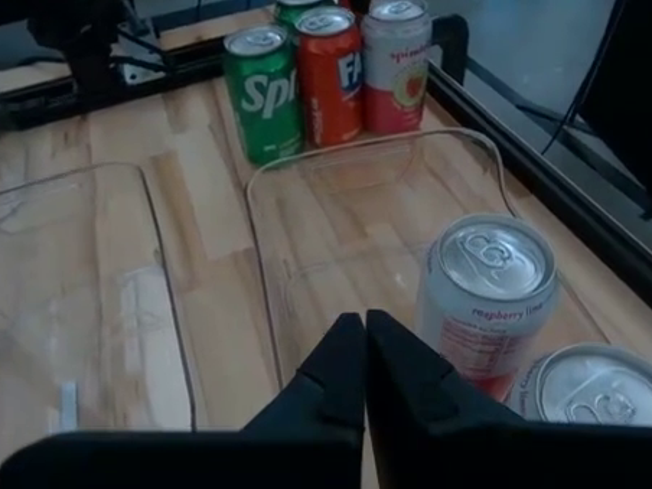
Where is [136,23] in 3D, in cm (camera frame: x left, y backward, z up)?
(24.7, -59.6, 28.6)

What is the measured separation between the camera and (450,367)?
76 millimetres

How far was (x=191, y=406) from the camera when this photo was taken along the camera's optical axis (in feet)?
1.03

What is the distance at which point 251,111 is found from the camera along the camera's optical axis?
0.42 metres

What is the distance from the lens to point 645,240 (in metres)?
1.49

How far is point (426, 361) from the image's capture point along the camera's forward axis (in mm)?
78

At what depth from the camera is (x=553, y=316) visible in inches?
13.68

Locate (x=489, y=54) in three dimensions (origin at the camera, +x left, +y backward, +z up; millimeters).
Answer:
(-768, -2244, 897)

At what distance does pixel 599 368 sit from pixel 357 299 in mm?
195

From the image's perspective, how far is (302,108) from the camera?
0.46 meters

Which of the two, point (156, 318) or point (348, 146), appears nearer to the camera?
point (156, 318)

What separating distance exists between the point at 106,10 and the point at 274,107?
10.54 inches

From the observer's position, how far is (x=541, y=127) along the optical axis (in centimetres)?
183.8

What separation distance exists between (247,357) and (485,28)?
100.28 inches

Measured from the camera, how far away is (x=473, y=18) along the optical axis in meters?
2.50

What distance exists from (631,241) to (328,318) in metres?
0.24

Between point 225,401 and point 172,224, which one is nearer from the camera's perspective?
point 225,401

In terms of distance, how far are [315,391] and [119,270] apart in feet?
1.24

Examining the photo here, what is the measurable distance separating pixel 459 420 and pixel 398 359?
0.066 ft

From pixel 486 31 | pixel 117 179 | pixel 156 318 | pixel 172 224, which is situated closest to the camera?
pixel 156 318

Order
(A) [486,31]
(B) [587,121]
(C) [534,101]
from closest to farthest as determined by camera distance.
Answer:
(B) [587,121] → (C) [534,101] → (A) [486,31]

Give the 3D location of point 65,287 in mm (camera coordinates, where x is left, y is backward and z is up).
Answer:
(225, -392, -37)
